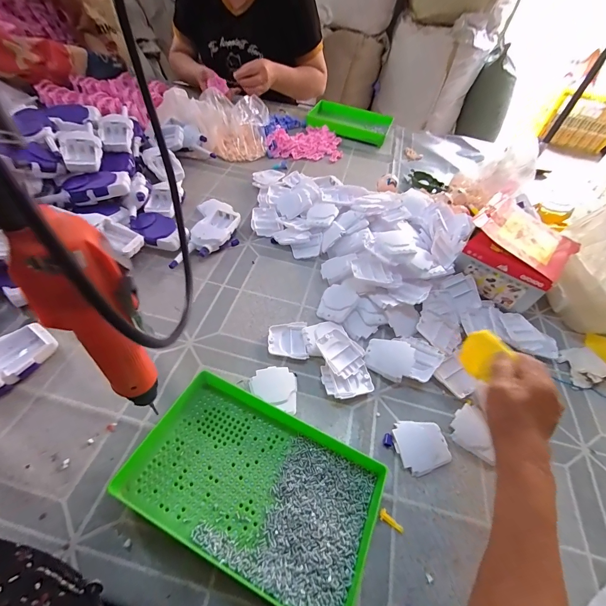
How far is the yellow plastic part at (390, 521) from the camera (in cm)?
33.6
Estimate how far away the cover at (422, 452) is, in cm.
39.1
